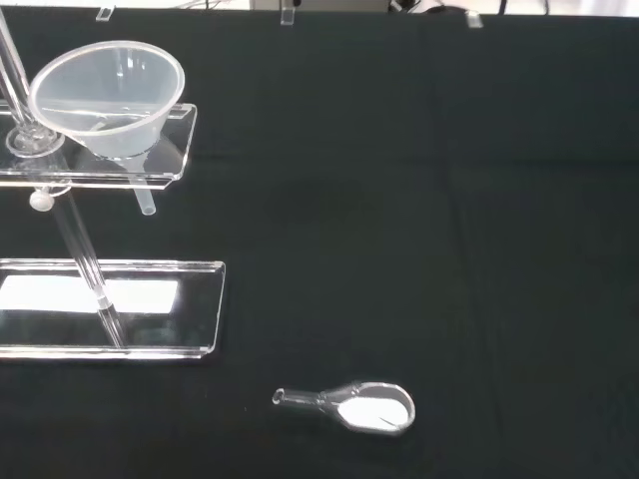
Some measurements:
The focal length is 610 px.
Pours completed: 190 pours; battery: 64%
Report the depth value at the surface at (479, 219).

~60.9 cm.

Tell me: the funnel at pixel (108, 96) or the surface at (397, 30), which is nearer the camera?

The funnel at pixel (108, 96).

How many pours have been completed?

190 pours

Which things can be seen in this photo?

A funnel, a clear stand, a small clear flask and a black cloth are in view.

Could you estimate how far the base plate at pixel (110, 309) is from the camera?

~52.4 cm.

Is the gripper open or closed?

No gripper can be seen in this photo, so its state can't be told.

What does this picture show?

A translucent funnel sits in a clear stand on the left, and a small clear flask with a rounded end lies on a black cloth.

